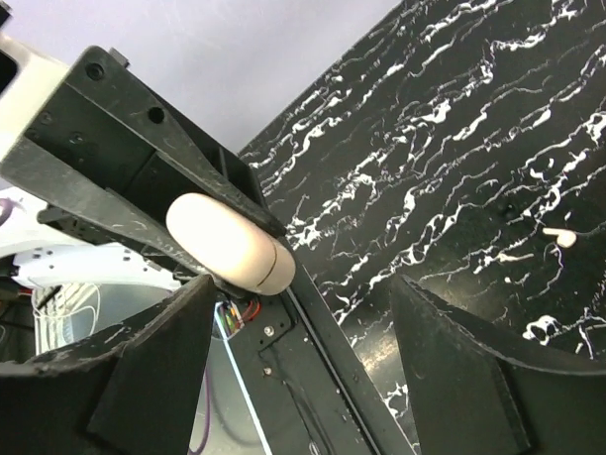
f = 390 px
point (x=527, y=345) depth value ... 3 inches.
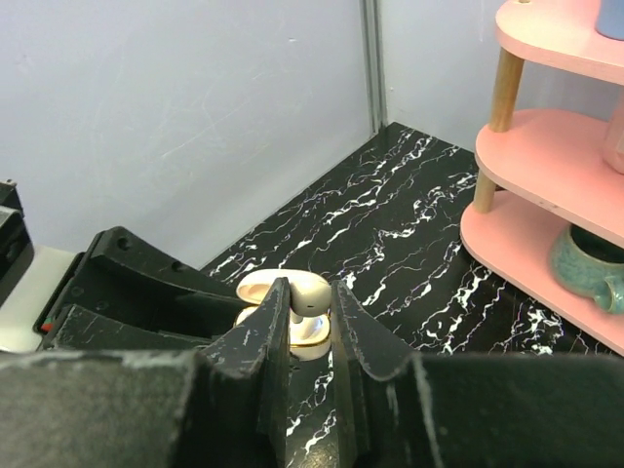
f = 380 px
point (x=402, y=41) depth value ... 30 inches.
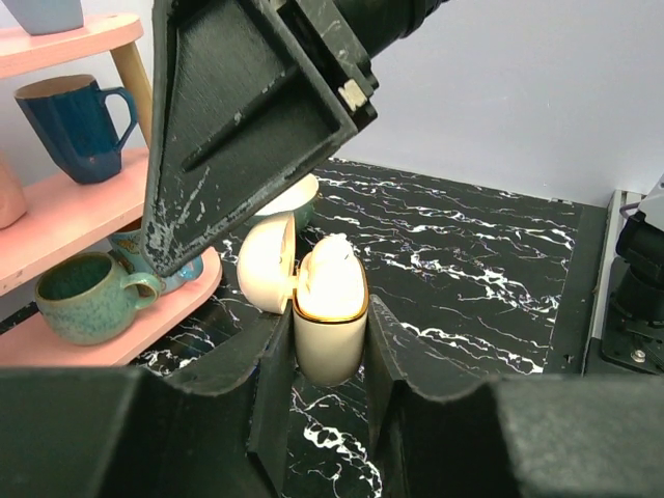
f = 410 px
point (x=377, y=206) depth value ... 30 inches.
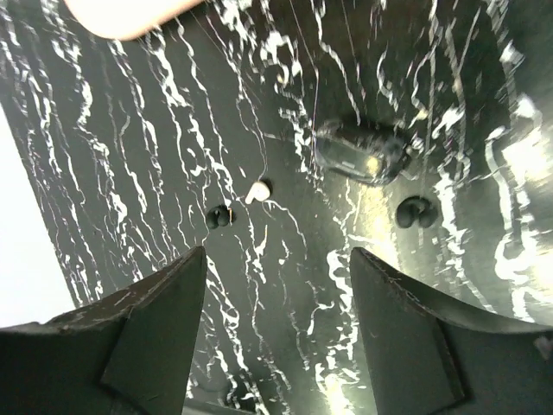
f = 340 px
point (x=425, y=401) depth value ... 3 inches.
